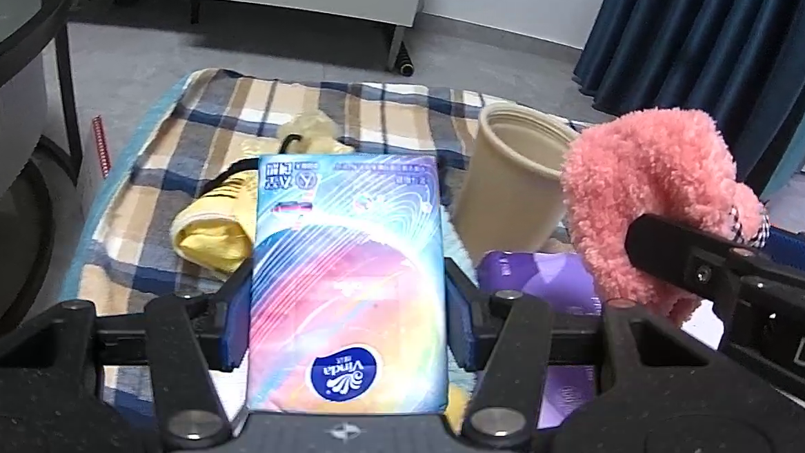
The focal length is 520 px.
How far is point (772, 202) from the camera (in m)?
1.368
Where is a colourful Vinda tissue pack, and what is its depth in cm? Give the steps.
Location: (348, 276)
Endpoints: (251, 281), (444, 284)
Apparent size = sqrt((444 - 251)^2 + (284 - 281)^2) = 193 px
True size ≈ 4.5 cm
Distance from the camera = focal length * true size / apparent size = 520 * 4.5 / 193 = 12.1 cm
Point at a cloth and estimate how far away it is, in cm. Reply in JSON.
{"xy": [651, 200], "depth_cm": 14.3}
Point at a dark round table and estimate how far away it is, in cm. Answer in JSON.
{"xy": [6, 14], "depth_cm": 43.8}
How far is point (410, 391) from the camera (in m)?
0.105
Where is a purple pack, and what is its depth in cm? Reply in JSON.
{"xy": [534, 276], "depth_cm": 26.0}
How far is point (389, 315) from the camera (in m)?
0.112
